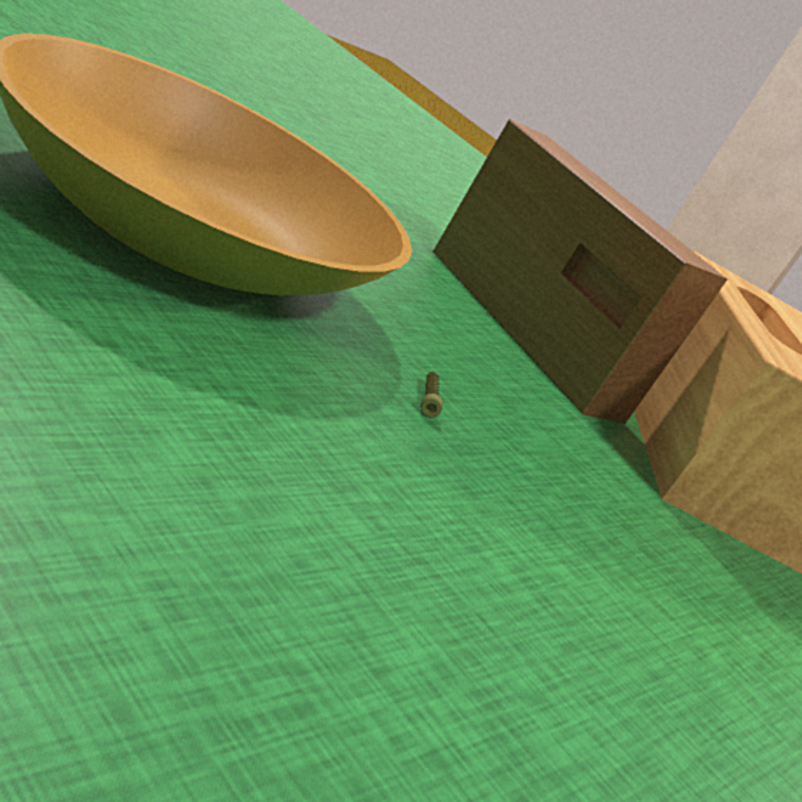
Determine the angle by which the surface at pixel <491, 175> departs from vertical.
0 degrees
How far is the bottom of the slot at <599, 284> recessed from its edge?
0.5 centimetres
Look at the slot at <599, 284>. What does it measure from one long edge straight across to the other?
1.3 centimetres
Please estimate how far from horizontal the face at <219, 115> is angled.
57 degrees
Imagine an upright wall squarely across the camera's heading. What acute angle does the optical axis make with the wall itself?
67 degrees
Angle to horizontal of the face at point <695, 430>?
90 degrees
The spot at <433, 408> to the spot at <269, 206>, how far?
10.4 centimetres
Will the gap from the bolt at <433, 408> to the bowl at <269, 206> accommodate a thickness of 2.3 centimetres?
Yes
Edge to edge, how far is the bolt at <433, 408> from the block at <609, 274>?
7.3 centimetres
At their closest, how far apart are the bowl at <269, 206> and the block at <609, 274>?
7.2 centimetres
